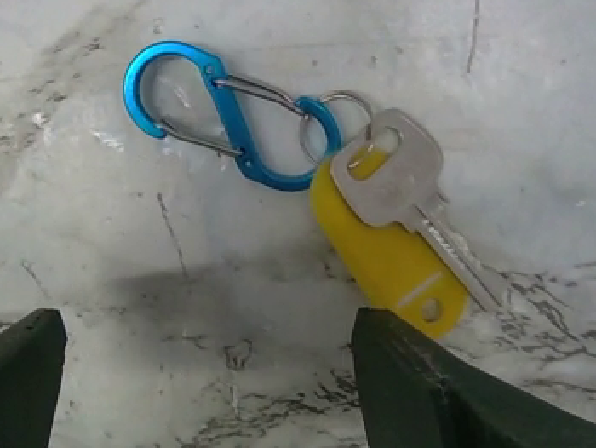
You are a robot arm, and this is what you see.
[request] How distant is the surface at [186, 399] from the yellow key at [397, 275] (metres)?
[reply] 0.063 metres
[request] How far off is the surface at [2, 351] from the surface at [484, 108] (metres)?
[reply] 0.113 metres
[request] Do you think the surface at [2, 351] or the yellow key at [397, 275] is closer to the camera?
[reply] The surface at [2, 351]
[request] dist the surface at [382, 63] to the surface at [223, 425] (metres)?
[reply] 0.097 metres
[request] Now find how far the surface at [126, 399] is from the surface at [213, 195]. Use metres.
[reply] 0.059 metres
